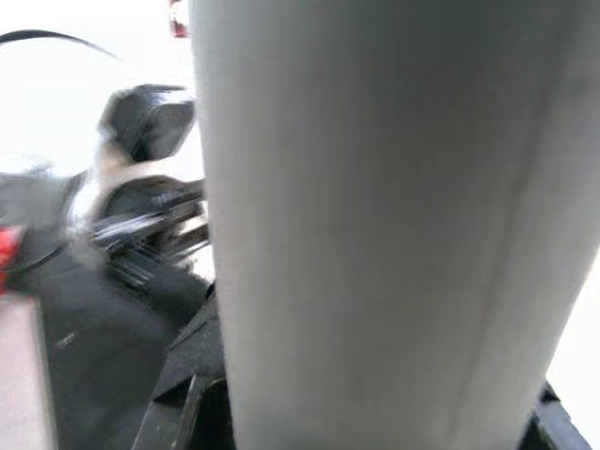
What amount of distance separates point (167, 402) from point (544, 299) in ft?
0.20

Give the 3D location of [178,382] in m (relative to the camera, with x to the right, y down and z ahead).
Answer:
(-0.021, 0.028, 0.067)

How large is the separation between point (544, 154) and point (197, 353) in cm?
6.3

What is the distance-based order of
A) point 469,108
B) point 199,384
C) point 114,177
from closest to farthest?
point 469,108, point 199,384, point 114,177

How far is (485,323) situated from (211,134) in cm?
4.7

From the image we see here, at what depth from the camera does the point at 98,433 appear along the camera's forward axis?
226mm

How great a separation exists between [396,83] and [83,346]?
31.2 centimetres

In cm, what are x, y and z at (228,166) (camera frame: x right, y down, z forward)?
(-1.0, -0.8, 5.5)

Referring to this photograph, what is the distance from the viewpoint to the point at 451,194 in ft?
0.15

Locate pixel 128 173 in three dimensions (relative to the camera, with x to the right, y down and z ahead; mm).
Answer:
(-84, -25, 187)

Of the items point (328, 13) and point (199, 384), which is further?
point (199, 384)

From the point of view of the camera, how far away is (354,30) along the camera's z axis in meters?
0.04

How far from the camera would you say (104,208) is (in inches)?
7.29

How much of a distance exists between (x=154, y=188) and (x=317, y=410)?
0.16 metres

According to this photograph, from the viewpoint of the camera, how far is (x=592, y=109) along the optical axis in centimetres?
4.7

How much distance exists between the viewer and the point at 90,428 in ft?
0.75

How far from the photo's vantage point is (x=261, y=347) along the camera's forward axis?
0.06 metres

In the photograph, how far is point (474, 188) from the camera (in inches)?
1.84

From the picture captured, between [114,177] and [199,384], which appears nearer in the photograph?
[199,384]

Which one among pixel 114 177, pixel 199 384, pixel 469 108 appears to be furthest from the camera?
pixel 114 177

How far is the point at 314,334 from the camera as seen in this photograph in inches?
2.18

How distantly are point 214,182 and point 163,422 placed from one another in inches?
1.58
